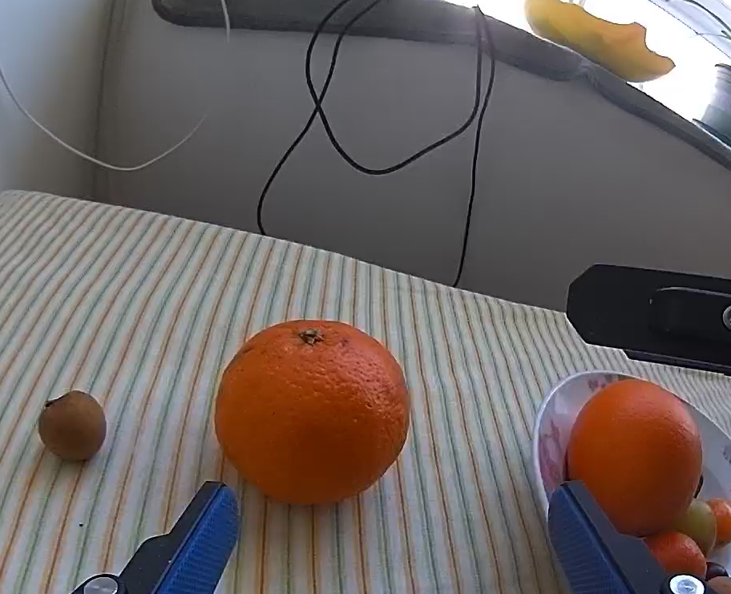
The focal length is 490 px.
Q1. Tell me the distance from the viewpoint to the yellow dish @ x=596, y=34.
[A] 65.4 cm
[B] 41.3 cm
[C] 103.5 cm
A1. [B]

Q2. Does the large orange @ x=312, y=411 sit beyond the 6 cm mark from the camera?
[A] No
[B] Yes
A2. [B]

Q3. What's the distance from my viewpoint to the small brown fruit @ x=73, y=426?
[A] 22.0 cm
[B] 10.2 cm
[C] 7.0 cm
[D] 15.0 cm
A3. [D]

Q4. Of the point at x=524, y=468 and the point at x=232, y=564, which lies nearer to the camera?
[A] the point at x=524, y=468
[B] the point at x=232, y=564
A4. [B]

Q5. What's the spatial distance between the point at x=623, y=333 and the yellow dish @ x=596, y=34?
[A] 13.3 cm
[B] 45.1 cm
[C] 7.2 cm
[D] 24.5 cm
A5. [B]

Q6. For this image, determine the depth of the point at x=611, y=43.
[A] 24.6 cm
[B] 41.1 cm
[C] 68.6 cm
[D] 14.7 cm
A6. [B]

